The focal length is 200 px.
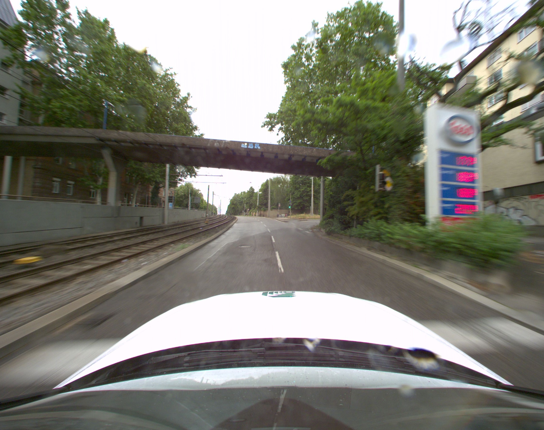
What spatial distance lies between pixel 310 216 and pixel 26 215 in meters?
36.4

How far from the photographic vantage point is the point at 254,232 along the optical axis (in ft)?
54.7

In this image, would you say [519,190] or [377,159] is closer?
[377,159]

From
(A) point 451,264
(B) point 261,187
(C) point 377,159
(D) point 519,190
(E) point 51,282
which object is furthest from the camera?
(B) point 261,187

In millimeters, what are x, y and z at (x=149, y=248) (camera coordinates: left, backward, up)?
(6376, -10240, -1719)

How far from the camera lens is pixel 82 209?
12775 millimetres

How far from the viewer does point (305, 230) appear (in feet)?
61.4

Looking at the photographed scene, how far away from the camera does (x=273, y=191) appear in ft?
231

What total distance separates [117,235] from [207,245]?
7.91 meters

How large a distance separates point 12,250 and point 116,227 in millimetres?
7481

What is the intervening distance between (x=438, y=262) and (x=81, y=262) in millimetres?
11122

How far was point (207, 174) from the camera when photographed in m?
24.1

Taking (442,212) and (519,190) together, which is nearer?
(442,212)

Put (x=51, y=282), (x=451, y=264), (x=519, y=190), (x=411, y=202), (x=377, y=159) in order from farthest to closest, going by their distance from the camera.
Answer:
(x=519, y=190), (x=377, y=159), (x=411, y=202), (x=51, y=282), (x=451, y=264)

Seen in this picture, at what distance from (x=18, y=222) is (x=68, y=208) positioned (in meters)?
2.45

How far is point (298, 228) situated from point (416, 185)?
13437 millimetres

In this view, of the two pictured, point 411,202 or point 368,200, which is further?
point 368,200

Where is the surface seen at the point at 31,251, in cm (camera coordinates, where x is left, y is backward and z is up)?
(1022, -851, -155)

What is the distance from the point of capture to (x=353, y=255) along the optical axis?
7.26m

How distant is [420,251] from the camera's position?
5.59 m

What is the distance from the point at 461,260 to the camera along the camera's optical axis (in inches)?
175

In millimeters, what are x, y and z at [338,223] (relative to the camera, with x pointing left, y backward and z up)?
(-3964, -12869, -614)

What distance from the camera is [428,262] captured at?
5.25m
